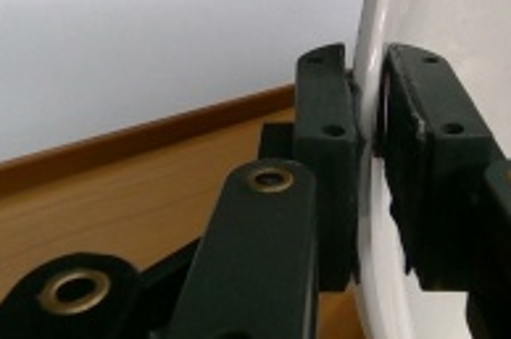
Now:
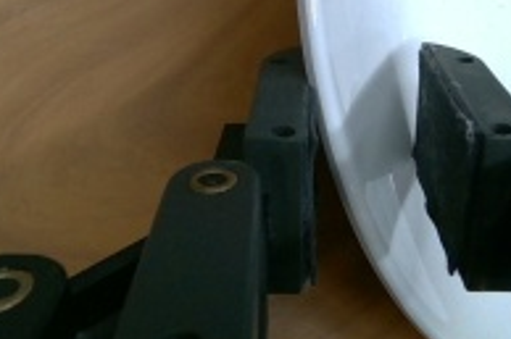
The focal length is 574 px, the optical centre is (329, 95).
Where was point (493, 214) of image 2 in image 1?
on the gripper
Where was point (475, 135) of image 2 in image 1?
on the gripper
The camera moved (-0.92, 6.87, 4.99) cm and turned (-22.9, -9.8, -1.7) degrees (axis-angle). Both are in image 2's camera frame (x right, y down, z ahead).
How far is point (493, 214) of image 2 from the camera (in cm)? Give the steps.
Same point in image 1: it moves with the camera, so can't triangulate
Depth ≈ 7.8 cm
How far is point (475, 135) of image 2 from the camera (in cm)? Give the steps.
Same point in image 1: it moves with the camera, so can't triangulate
Depth ≈ 7.7 cm
